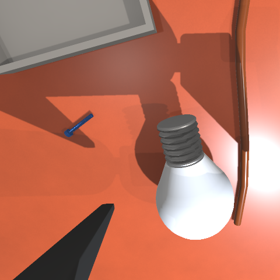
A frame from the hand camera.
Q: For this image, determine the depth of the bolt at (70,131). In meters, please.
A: 0.168 m
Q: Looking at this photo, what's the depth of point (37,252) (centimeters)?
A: 23.2 cm
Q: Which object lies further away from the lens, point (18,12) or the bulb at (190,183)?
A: point (18,12)
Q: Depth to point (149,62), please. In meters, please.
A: 0.142 m
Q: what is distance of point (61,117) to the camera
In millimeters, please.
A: 170 mm
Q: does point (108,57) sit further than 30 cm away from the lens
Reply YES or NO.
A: NO
